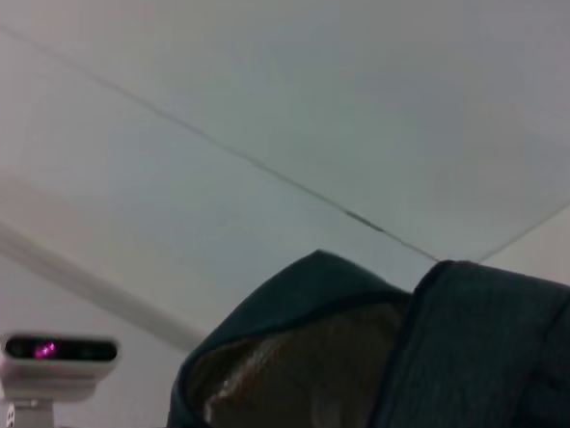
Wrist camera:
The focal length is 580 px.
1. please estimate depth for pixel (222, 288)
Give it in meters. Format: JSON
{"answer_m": 0.984}
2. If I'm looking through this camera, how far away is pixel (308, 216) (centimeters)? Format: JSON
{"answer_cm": 68.0}
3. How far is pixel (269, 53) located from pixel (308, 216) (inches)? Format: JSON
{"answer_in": 9.2}
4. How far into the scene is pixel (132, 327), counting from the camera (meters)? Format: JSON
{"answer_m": 1.295}
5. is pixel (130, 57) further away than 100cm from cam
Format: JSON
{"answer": false}
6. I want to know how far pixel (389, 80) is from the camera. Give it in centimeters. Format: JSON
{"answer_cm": 46.7}
